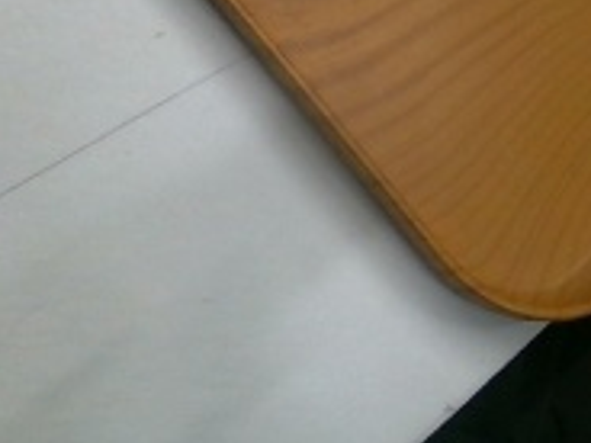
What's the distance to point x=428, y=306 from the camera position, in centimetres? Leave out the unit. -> 18.2
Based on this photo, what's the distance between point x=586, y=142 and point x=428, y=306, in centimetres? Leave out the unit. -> 7.2
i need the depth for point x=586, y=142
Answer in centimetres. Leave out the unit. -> 20.6
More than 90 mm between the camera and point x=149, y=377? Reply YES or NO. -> YES
